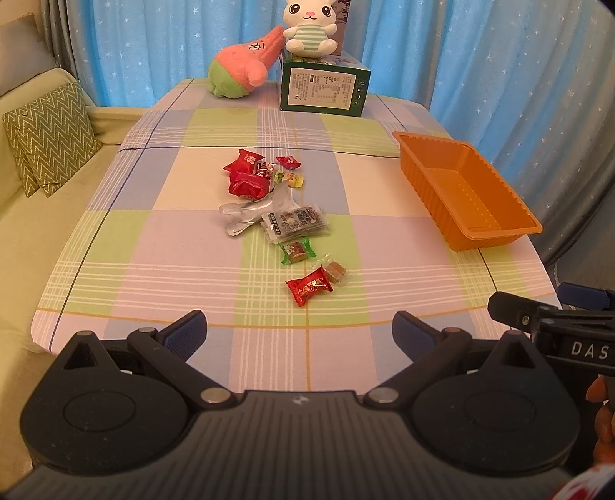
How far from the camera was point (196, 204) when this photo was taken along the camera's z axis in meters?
0.395

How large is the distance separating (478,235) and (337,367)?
0.814 feet

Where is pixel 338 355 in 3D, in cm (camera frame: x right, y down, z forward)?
(4.0, 11.4, 27.7)

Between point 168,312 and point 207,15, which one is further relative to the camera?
point 207,15

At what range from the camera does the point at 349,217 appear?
16.29 inches

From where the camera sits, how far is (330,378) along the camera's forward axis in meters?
0.260

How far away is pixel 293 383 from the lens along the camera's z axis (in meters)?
0.254

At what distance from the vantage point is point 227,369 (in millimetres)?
255

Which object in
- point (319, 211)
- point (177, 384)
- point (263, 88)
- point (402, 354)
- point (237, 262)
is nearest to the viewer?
point (177, 384)

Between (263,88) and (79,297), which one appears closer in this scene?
(79,297)

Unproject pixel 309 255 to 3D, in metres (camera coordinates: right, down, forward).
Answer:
(0.012, 0.014, 0.347)

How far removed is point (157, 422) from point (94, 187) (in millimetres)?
1139

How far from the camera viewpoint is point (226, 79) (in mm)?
598

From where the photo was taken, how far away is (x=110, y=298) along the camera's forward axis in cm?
28.0

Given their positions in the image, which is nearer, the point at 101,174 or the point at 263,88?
the point at 263,88

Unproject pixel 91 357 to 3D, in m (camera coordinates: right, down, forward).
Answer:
(-0.068, 0.037, 0.070)

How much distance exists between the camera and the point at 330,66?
0.551 meters

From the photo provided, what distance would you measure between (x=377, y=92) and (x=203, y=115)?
655 mm

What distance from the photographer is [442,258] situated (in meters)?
0.381

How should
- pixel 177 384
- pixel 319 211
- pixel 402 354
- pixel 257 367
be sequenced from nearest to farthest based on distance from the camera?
pixel 177 384 < pixel 257 367 < pixel 402 354 < pixel 319 211

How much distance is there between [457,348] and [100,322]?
0.334 meters

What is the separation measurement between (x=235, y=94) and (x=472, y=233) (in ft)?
1.980

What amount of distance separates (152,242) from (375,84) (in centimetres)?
91.5
